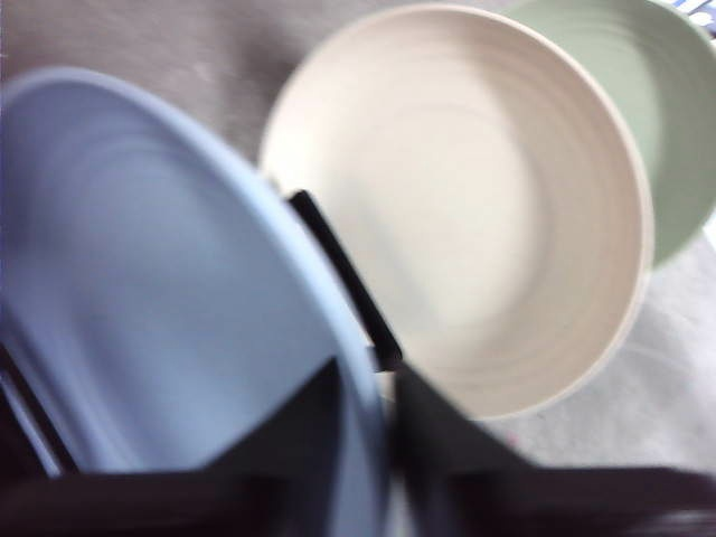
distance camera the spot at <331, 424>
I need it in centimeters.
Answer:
About 10.6 cm.
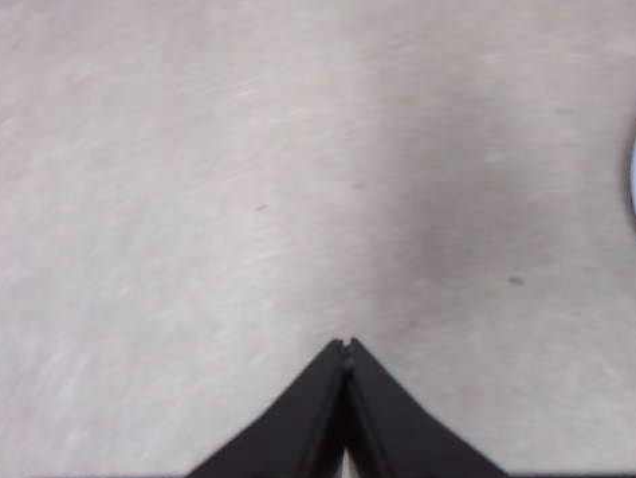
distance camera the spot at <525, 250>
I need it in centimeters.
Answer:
About 37.5 cm.
